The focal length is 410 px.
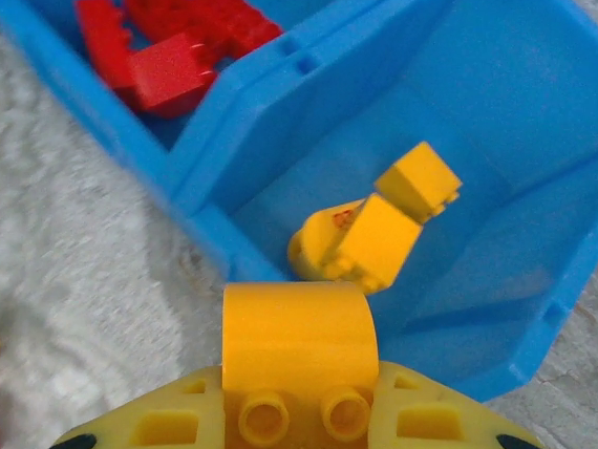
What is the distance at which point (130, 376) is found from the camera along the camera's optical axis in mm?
212

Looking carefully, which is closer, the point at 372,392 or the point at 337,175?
the point at 372,392

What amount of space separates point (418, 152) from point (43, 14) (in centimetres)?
23.9

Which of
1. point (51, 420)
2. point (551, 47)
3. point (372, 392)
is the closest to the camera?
point (372, 392)

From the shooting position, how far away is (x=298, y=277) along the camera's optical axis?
0.828 feet

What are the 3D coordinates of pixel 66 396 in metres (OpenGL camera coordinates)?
(-0.118, -0.087, -0.201)

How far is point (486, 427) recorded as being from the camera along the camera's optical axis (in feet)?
0.210

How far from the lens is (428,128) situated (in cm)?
32.2

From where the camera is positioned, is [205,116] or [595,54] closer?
[205,116]

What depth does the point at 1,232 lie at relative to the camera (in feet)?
0.715

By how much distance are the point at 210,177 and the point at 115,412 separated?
0.399 ft

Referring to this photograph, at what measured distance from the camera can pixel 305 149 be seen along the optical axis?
0.272 metres

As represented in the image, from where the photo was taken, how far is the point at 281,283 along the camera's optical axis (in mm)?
95

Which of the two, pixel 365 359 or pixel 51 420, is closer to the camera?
pixel 365 359

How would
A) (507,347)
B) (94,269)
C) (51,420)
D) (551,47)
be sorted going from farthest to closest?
1. (551,47)
2. (94,269)
3. (51,420)
4. (507,347)

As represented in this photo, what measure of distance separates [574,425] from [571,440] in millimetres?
10

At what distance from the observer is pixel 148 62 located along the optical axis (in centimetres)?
22.8

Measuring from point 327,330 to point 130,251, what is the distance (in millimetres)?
183

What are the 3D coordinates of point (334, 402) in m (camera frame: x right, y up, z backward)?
(0.006, -0.033, -0.075)

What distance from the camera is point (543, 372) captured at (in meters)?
0.282

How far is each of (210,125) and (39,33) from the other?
4.53 inches

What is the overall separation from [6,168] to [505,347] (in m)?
0.270

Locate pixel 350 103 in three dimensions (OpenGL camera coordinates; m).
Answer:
(0.033, 0.077, -0.264)
